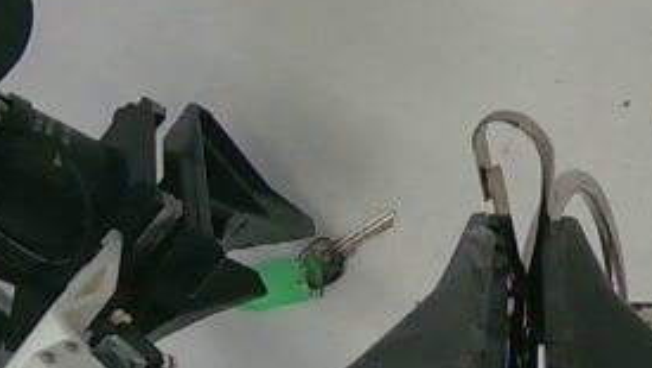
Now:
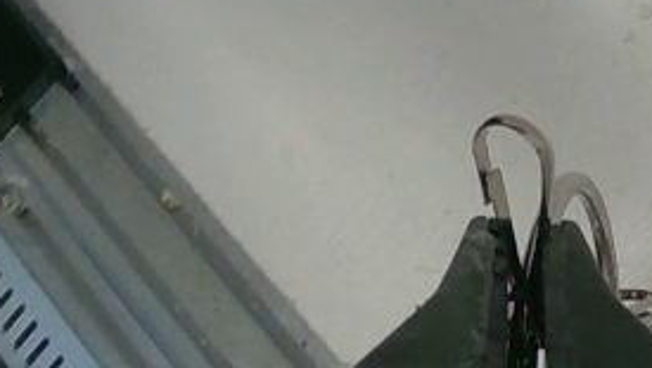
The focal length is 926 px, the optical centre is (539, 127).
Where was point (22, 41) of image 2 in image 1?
out of view
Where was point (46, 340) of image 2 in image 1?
out of view
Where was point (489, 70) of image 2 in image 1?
[393, 212]
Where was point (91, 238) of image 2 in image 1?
out of view
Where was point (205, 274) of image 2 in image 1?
out of view
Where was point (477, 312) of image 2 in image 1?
on the gripper
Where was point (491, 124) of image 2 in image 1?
moved
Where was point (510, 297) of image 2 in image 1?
on the gripper
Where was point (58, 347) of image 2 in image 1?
out of view
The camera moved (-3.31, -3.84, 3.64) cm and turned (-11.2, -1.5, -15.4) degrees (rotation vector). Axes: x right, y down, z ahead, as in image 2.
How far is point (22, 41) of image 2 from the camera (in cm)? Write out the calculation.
Match in image 1: out of view, so can't triangulate
Depth ~ 45.8 cm
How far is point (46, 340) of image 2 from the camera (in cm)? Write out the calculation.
Match in image 1: out of view, so can't triangulate
Depth ~ 43.8 cm
